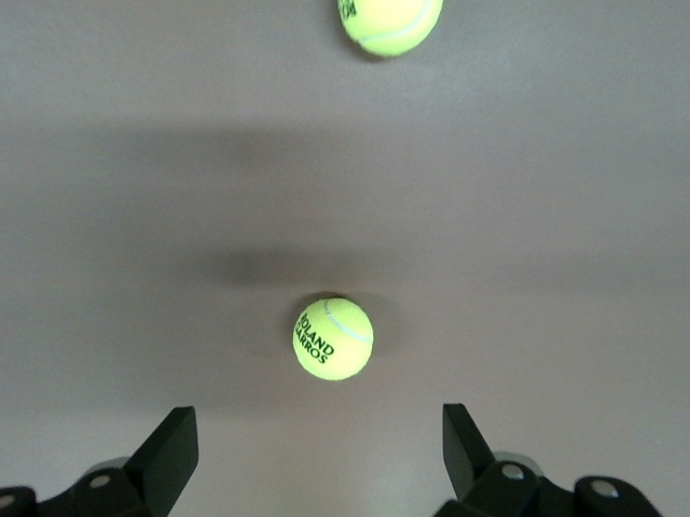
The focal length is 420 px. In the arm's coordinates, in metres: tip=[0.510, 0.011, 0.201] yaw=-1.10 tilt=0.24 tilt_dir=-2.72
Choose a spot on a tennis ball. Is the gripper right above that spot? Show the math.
Tennis ball: pixel (334, 333)
Where the gripper would land: (334, 246)
Gap right in the picture ≈ 0.001 m
Gap up in the picture ≈ -0.052 m
Picture right, in the arm's axes = (cos(yaw), sin(yaw)) = (cos(-1.10), sin(-1.10)) = (0.454, -0.891)
Picture up, in the arm's axes = (-sin(yaw), cos(yaw)) = (0.891, 0.454)
Move = gap right × picture right + gap up × picture up = 0.001 × (0.454, -0.891) + (-0.052) × (0.891, 0.454) = (-0.046, -0.024) m
Target = tip + move = (0.510, 0.011) + (-0.046, -0.024) = (0.464, -0.013) m
Distance to move = √((-0.046)² + (-0.024)²) = 0.052 m
Lined up (within 0.02 m)? 0.052 ≥ 0.02, so no
